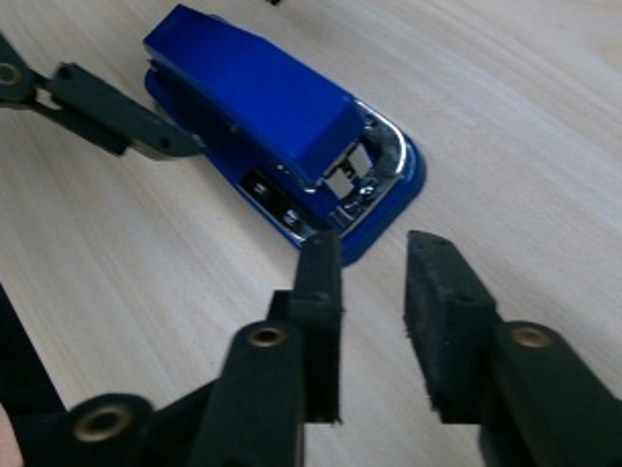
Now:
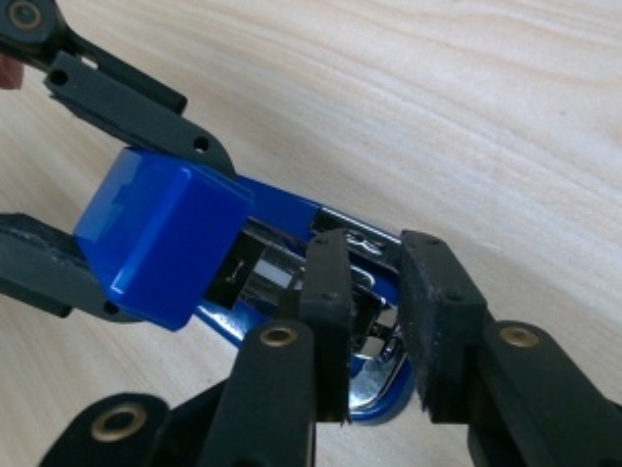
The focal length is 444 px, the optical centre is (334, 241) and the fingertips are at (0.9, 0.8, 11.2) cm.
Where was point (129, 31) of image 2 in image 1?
out of view
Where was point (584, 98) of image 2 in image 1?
[580, 15]
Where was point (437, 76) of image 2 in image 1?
out of view
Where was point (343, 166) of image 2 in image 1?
[363, 53]
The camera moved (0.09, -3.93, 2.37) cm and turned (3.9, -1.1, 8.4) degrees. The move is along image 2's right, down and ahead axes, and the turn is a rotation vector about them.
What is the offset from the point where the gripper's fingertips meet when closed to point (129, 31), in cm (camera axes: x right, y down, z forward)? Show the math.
Match in image 1: out of view, so can't triangulate
Depth ~ 23.6 cm
Right of the camera ~ -11.0 cm
Down from the camera ~ -11.3 cm
Offset = (right, down, depth) - fingertips = (-11.0, -11.3, 23.6) - (0.9, 0.8, 11.2) = (-11.9, -12.1, 12.4) cm
Would the fingertips close on that exact spot? no
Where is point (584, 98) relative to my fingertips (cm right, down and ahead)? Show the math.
Match in image 1: (580, 15)
Lens distortion: small
Without the rotation = (580, 15) rotated by (-3.9, 1.1, -8.4) degrees = (550, 17)
Disparity in y = 17 - 98 = -81 px
Pixels from centre = 17 - 241 = -224 px
Depth = (focal length * move down - pixels from centre * move ahead) / disparity = (444 * (-3.93) - (-224) * 2.37) / (-81) = (-1744.92 - (-530.88)) / (-81) = -1214.04 / (-81) = 15.0 cm
Right of the camera = (x - centre x) * depth / focal length = (584 - 334) * 15.0 / 444 = 8.4 cm
Down from the camera = (y - centre y) * depth / focal length = (98 - 241) * 15.0 / 444 = -4.8 cm
Offset = (right, down, depth) - fingertips = (8.4, -4.8, 15.0) - (0.9, 0.8, 11.2) = (7.5, -5.6, 3.8) cm
Would the fingertips close on that exact spot? no
